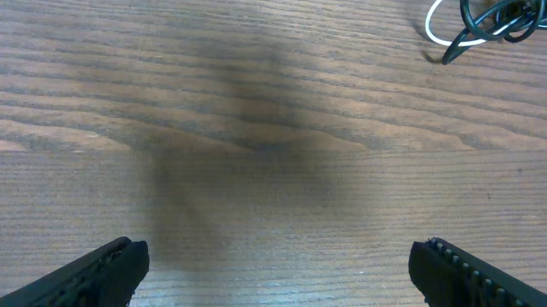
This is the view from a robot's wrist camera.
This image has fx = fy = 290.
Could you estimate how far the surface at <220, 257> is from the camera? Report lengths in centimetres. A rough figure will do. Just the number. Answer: 18
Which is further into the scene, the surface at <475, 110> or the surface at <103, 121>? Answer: surface at <475, 110>
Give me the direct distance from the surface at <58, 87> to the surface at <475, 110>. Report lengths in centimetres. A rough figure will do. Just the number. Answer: 31
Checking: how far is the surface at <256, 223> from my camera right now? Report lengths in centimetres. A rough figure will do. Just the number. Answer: 19
